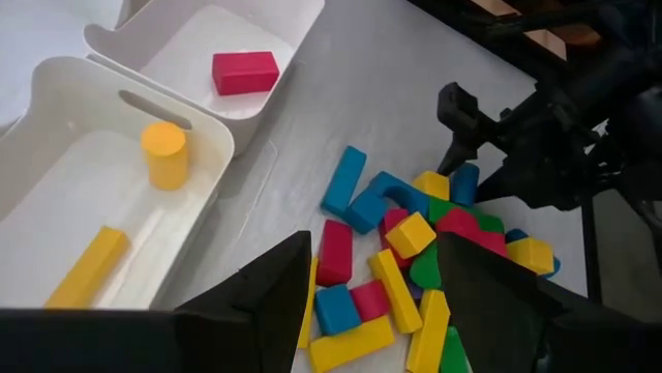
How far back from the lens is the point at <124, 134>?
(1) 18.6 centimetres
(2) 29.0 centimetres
(2)
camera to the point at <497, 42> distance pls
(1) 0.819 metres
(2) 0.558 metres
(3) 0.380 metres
(2)
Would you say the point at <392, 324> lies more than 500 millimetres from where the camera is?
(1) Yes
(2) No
(2)
